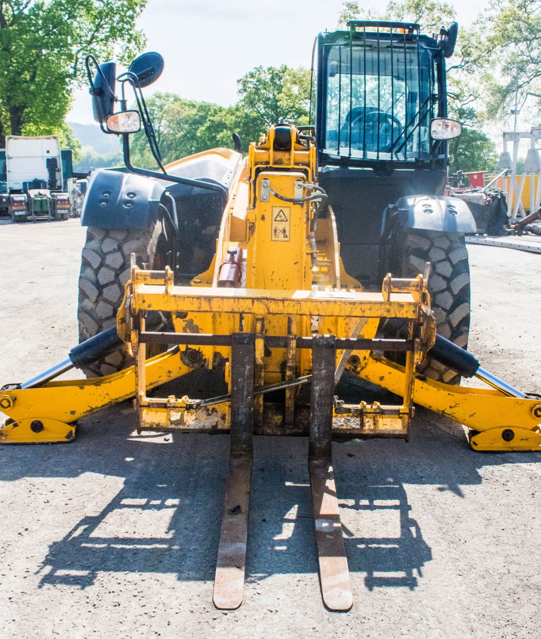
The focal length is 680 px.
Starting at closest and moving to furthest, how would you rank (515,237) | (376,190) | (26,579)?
(26,579) → (376,190) → (515,237)

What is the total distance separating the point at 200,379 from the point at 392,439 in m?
1.79

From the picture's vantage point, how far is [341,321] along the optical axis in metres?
3.74

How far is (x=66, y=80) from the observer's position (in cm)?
3814

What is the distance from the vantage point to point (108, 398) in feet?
13.4

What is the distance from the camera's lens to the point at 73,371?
571cm

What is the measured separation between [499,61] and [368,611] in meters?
46.4

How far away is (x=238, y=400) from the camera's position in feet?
11.4

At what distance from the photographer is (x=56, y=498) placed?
11.4 ft

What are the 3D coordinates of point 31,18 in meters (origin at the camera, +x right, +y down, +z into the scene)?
(-12.90, -16.24, 36.89)

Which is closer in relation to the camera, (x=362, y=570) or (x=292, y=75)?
(x=362, y=570)

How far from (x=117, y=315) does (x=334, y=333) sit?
1174mm

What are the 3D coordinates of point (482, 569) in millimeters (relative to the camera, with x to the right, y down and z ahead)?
(898, 1061, 2909)

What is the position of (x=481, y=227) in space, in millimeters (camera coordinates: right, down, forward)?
(6454, -2822, 20720)

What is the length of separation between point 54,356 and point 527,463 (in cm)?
406

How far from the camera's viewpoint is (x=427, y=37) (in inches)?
229

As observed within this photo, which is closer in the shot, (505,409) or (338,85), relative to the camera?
(505,409)

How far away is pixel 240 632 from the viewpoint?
249cm

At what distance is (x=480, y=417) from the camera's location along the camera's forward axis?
13.5ft

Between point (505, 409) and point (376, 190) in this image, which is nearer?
point (505, 409)

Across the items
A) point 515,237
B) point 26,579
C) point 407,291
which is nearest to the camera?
point 26,579

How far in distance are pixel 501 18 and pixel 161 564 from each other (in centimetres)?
4655

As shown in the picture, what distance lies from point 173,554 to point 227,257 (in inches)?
75.5
